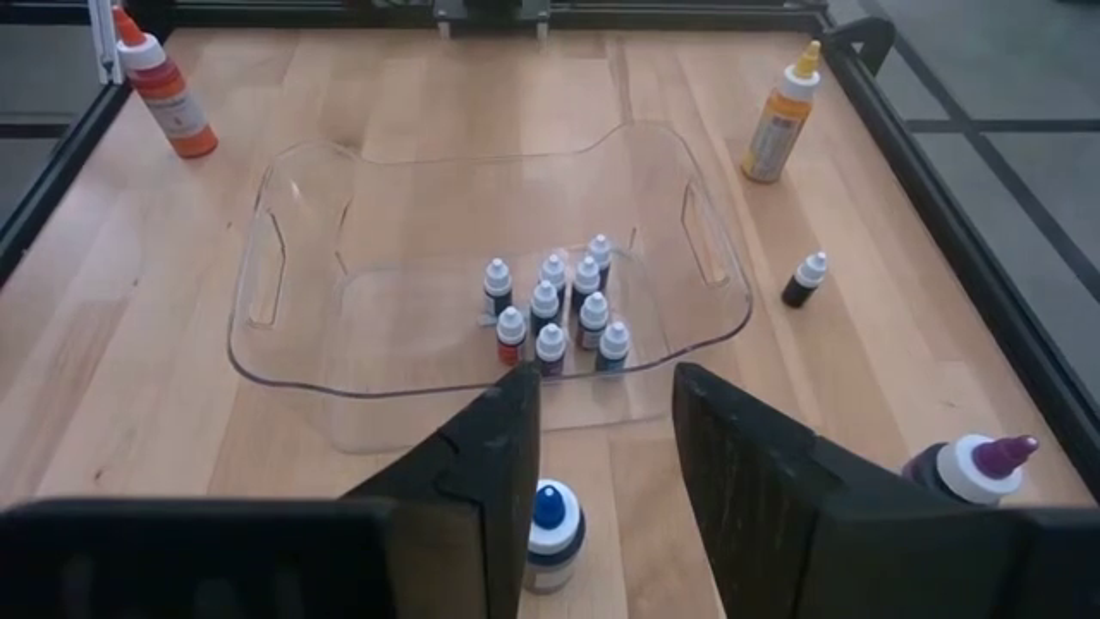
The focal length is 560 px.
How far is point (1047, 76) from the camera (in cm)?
237.7
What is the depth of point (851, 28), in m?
0.622
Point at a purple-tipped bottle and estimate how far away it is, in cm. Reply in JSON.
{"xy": [968, 470], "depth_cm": 25.3}
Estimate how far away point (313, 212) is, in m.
0.408
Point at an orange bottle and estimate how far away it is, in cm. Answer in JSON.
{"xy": [158, 83], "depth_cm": 43.1}
